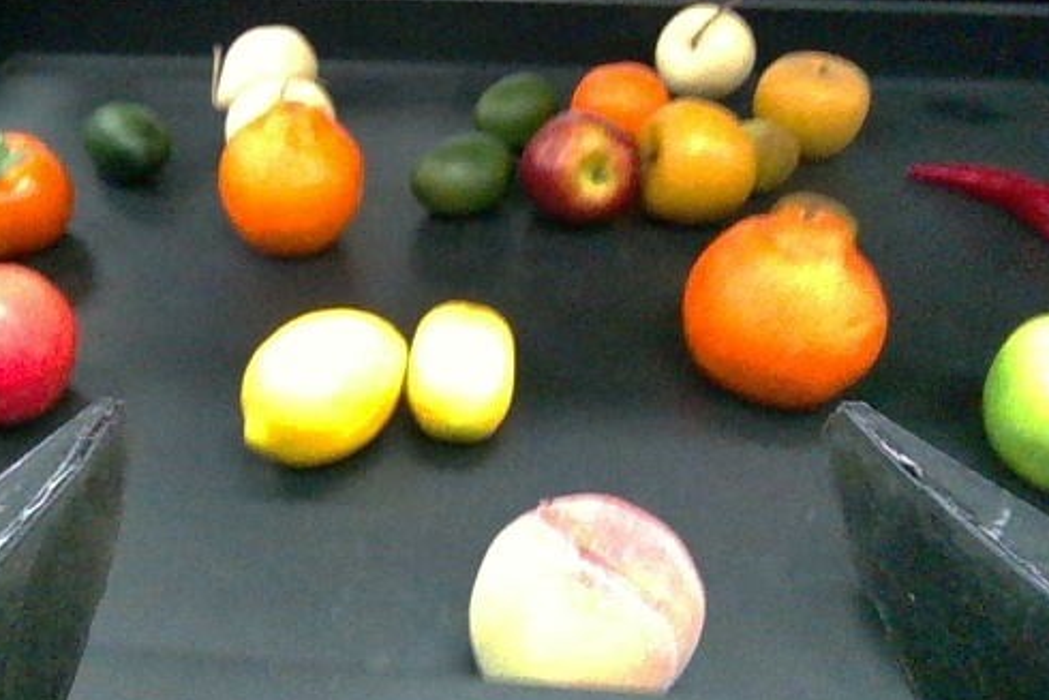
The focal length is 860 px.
Q1. farther from camera: the big dimpled orange fruit at (784, 309) or the peach at (589, 596)? Answer in a sentence.
A1. That's the big dimpled orange fruit.

Q2. Measure the width of the big dimpled orange fruit at (784, 309) from the image. Tell me briefly.
A2. About 10.2 cm.

